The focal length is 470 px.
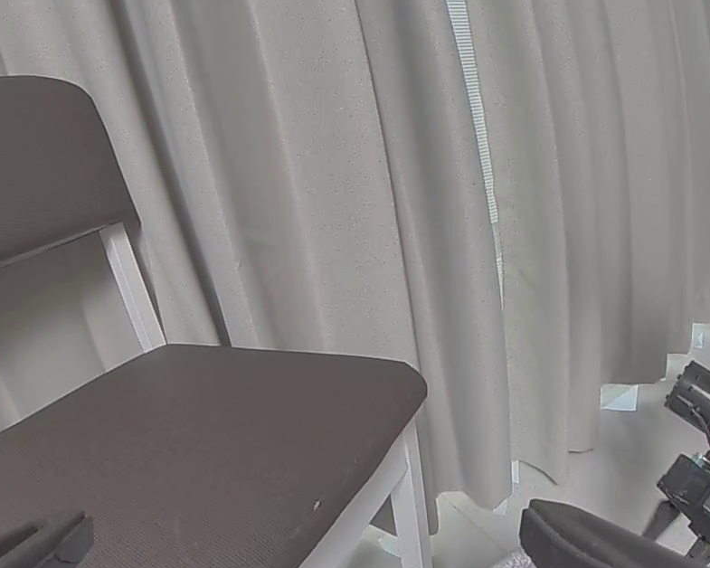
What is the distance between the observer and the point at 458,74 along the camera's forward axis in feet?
1.847

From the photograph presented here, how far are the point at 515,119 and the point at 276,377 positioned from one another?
489 mm

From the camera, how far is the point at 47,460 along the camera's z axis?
32.5 centimetres

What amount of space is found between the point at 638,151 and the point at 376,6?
60.7 cm

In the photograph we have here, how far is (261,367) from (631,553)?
40.5 centimetres

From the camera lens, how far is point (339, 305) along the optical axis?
640mm

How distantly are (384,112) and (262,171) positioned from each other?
0.573 feet

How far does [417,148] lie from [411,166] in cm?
2.5

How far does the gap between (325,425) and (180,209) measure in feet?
1.083

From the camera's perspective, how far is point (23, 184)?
0.424 meters

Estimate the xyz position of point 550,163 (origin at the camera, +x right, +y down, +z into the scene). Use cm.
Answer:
(27.2, -16.5, 62.3)

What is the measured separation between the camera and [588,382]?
31.19 inches

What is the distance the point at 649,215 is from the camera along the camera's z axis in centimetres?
87.6

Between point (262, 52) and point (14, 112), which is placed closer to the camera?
point (14, 112)

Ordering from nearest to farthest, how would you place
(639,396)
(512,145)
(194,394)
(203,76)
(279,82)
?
1. (194,394)
2. (203,76)
3. (279,82)
4. (512,145)
5. (639,396)

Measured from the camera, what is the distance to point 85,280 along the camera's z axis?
0.575 meters

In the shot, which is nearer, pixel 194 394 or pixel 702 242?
pixel 194 394

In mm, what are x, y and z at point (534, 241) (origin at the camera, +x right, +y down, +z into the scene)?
(266, -61, 682)

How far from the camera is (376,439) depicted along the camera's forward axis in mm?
321

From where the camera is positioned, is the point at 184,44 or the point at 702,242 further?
the point at 702,242

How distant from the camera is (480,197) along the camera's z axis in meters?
0.605

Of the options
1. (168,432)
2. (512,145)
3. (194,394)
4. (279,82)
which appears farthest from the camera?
(512,145)

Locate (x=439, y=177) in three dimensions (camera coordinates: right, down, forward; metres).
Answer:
(0.113, -0.140, 0.618)
